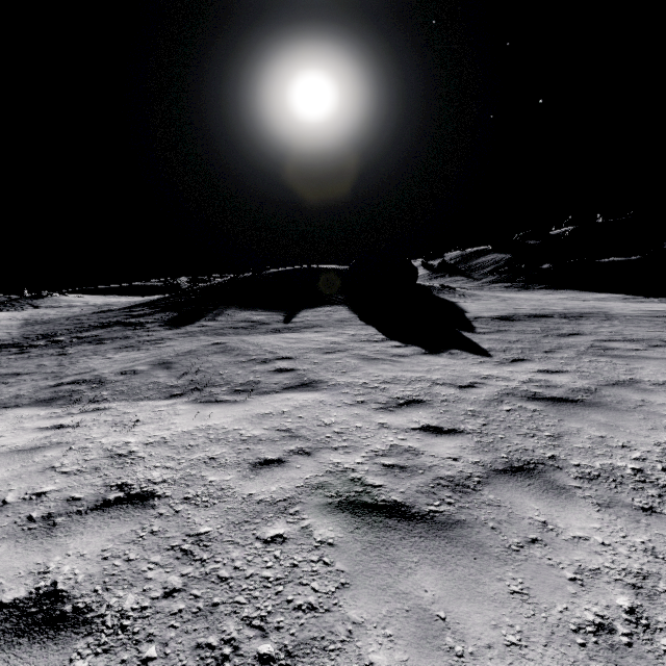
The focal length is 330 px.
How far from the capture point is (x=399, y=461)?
378cm

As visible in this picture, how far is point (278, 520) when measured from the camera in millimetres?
2828

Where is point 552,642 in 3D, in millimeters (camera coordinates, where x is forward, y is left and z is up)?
(1899, -1249, -1766)

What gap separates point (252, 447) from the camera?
4.05m

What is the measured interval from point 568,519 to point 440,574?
1.39 meters

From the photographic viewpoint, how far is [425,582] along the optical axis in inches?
89.9

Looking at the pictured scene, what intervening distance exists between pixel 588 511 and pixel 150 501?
396cm

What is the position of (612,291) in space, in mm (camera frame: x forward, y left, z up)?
(42094, -35319, 5196)

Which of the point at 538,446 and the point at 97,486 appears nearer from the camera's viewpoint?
the point at 97,486

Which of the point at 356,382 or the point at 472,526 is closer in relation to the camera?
the point at 472,526

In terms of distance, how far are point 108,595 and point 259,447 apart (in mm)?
2006

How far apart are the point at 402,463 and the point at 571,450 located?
213cm

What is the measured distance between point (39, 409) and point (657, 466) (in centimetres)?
1005

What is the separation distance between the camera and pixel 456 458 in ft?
12.7

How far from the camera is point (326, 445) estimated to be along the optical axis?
13.5ft

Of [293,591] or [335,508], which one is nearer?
[293,591]

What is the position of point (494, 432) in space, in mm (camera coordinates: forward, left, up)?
(4520, -2196, -1349)

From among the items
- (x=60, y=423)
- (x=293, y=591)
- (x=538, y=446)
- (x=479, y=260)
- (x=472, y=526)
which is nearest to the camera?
(x=293, y=591)

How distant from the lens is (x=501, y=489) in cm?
329

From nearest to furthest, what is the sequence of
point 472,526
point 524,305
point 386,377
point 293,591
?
point 293,591, point 472,526, point 386,377, point 524,305

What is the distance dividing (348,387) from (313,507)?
353 cm

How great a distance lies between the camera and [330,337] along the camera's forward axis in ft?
39.6

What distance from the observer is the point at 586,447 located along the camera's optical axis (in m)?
4.06
